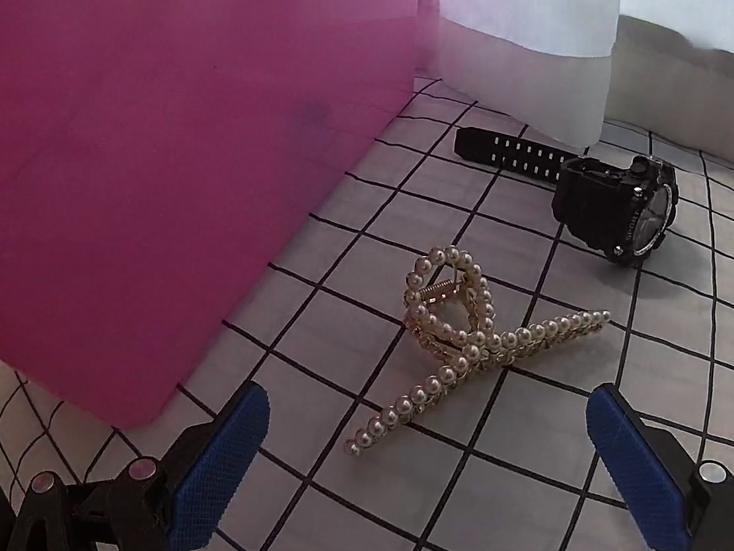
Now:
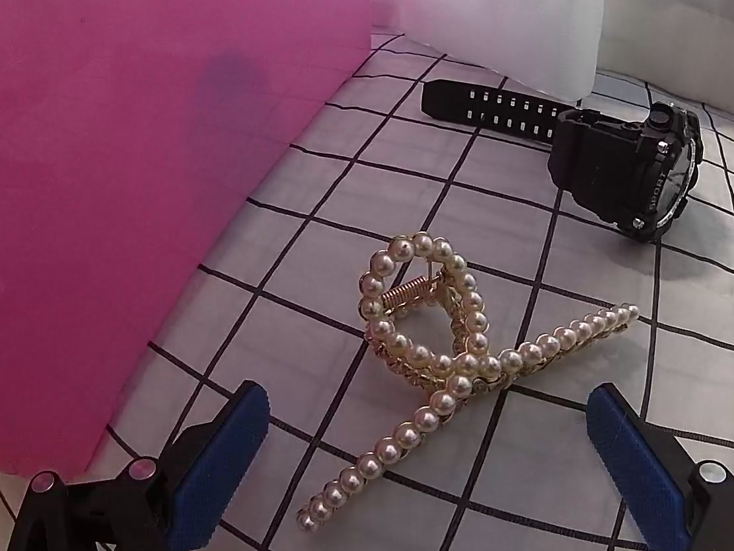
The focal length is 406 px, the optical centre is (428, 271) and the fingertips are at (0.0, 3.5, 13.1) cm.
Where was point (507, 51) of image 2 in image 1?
[527, 103]
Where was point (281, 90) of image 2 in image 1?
[339, 125]
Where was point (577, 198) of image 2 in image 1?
[571, 230]
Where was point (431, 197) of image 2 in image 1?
[458, 223]
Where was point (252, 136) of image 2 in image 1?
[314, 163]
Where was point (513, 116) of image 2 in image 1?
[529, 160]
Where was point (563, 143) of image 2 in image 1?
[562, 186]
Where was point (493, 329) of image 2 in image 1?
[498, 320]
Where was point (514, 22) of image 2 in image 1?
[534, 79]
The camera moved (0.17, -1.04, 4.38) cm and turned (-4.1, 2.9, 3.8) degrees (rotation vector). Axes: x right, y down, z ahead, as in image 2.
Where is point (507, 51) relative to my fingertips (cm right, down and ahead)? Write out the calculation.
Same point in image 1: (527, 103)
Lens distortion: too large to triangulate
Depth ≈ 21.1 cm
Right of the camera ≈ 4.6 cm
Down from the camera ≈ -12.9 cm
From the fingertips = (right, down, depth) − fingertips = (4.6, -12.9, 21.1) − (0.0, 3.5, 13.1) = (4.6, -16.4, 8.0) cm
Between the fingers? no
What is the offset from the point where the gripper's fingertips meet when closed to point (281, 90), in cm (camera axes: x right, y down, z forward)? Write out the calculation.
Same point in image 1: (339, 125)
Lens distortion: too large to triangulate
Depth ≈ 16.1 cm
Right of the camera ≈ -6.6 cm
Down from the camera ≈ -8.1 cm
From the fingertips = (right, down, depth) − fingertips = (-6.6, -8.1, 16.1) − (0.0, 3.5, 13.1) = (-6.6, -11.6, 3.0) cm
Between the fingers? no
